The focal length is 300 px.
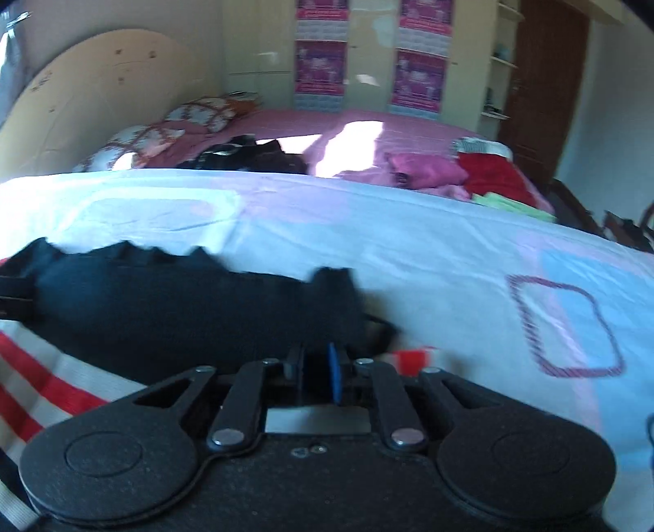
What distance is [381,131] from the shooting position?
1.326 m

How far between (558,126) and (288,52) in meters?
2.654

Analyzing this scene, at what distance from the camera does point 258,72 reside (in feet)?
6.606

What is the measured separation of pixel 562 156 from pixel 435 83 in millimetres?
1742

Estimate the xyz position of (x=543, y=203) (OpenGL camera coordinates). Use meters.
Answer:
(0.876, 0.296, -0.940)

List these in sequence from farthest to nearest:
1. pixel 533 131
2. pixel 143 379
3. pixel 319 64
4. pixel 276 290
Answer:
pixel 533 131 > pixel 319 64 > pixel 276 290 > pixel 143 379

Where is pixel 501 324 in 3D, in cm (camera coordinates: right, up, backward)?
(13.7, -3.5, -20.2)

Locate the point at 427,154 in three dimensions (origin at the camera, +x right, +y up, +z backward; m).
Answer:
(0.403, 0.469, -1.040)

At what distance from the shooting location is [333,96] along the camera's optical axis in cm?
209.4

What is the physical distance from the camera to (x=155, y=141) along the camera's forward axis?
40.33 inches

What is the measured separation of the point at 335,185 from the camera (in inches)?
13.21

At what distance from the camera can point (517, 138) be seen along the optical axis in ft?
7.569

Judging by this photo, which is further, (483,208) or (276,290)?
(483,208)

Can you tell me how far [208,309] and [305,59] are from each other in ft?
7.926

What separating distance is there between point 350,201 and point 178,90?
1.867 m

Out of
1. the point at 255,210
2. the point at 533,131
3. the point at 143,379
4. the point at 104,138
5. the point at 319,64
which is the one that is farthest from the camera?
the point at 533,131

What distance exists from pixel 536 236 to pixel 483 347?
0.191 m

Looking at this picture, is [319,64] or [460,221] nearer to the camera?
[460,221]

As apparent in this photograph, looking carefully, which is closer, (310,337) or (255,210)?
(310,337)

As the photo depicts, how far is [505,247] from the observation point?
0.883 ft

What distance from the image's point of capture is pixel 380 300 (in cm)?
21.9

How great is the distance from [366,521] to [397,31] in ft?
8.154

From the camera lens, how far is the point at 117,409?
0.188ft
